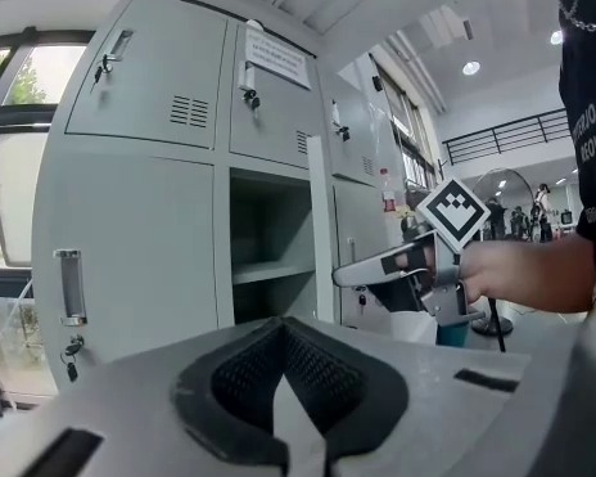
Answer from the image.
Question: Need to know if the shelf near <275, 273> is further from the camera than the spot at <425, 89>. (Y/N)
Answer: N.

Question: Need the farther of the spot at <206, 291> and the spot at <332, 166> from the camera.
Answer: spot at <332, 166>

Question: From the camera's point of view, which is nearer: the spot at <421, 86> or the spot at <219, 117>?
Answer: spot at <219, 117>

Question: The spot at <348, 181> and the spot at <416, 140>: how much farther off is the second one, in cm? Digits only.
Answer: 348.5

